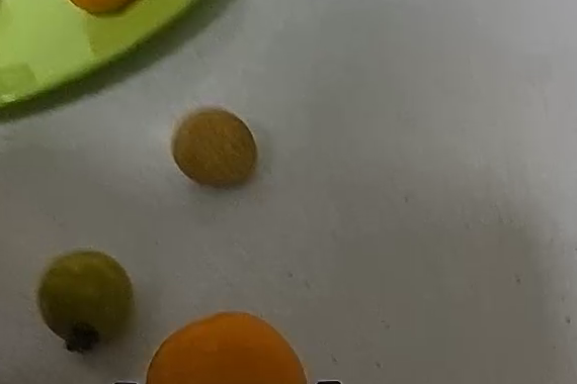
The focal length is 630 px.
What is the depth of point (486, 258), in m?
0.181
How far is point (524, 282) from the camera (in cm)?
17.4
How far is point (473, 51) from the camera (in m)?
0.235
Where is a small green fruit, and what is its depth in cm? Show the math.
Position in the image: (86, 296)
Endpoints: (40, 317), (131, 279)
Apparent span = √((131 − 40)² + (317 − 279)²) = 99 px
Real span ≈ 2.9 cm
Distance = focal length × real span ÷ apparent span = 630 × 2.9 ÷ 99 = 18.5 cm
